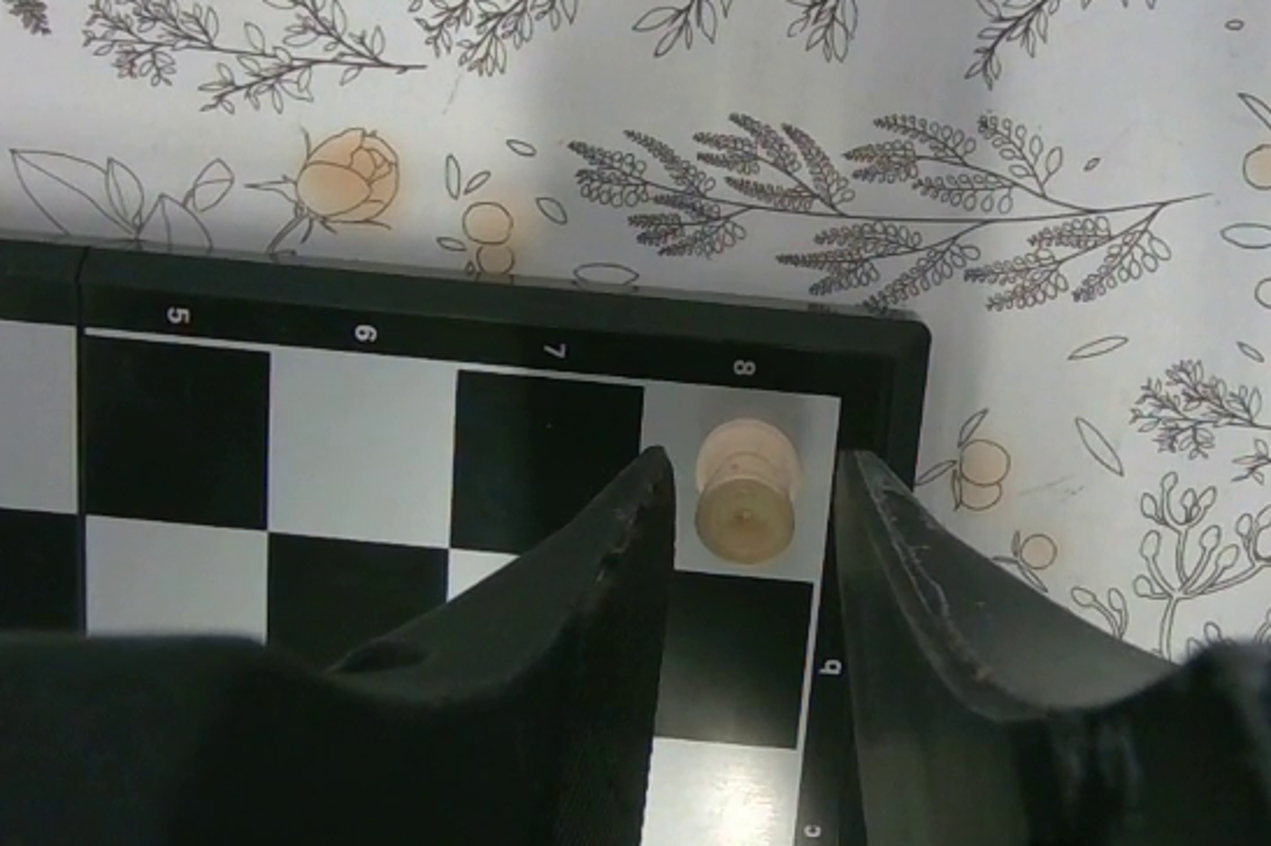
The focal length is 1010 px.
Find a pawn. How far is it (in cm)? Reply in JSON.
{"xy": [749, 463], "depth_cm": 15.2}
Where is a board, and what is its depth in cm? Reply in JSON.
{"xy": [112, 440], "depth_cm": 17.0}
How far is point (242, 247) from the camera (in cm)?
18.1
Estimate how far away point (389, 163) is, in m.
0.179
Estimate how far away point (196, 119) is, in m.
0.178
